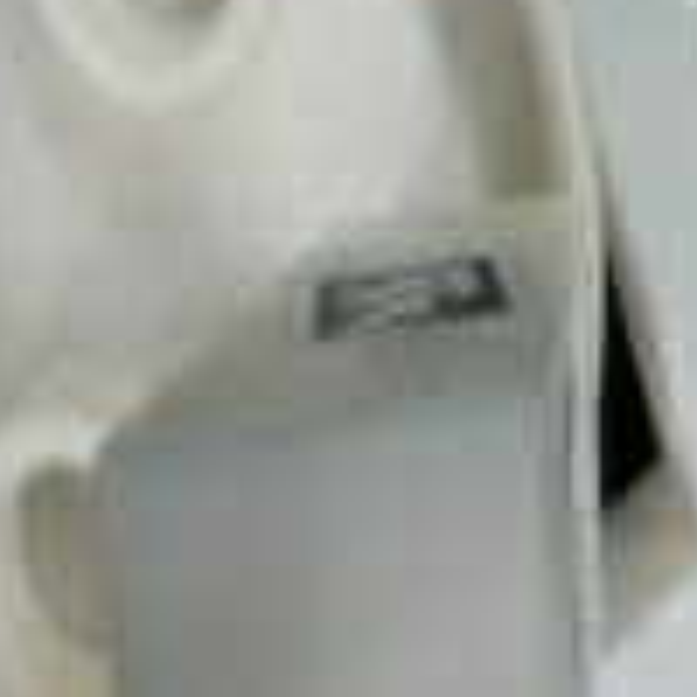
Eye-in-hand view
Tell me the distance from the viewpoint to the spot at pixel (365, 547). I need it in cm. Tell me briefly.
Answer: Estimated at 8.9 centimeters.
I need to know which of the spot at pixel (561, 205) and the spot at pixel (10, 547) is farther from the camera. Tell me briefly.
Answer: The spot at pixel (10, 547) lies farther out.
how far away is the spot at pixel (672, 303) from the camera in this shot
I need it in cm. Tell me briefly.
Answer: I'd estimate 15.1 centimeters.
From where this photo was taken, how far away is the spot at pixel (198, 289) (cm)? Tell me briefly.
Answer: It's about 17.2 centimeters away.
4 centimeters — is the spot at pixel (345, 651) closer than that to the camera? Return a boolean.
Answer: False
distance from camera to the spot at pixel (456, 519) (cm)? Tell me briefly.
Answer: It's about 8.9 centimeters away.
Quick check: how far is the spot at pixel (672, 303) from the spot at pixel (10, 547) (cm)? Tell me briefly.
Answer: That's roughly 9.8 centimeters.
